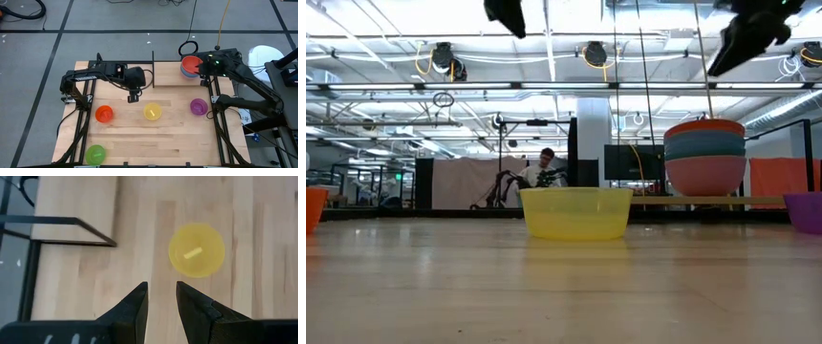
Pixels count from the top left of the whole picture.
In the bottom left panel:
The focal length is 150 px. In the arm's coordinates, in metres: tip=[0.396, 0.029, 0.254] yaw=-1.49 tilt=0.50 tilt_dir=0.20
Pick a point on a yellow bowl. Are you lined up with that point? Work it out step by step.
Yellow bowl: pixel (196, 250)
Where the gripper would land: (162, 285)
Offset right in the image ~ 0.084 m
Offset up in the image ~ 0.083 m
Image right, in the arm's axes = (cos(yaw), sin(yaw)) = (cos(-1.49), sin(-1.49)) = (0.081, -0.997)
Image up, in the arm's axes = (-sin(yaw), cos(yaw)) = (0.997, 0.081)
Move = offset right * image right + offset up * image up = 0.084 * (0.081, -0.997) + 0.083 * (0.997, 0.081) = (0.090, -0.077) m
Goal = tip + move = (0.396, 0.029) + (0.090, -0.077) = (0.486, -0.048) m
Distance to move = sqrt(0.090**2 + (-0.077)**2) = 0.118 m
Lined up (within 0.02 m)? 0.118 >= 0.02, so no
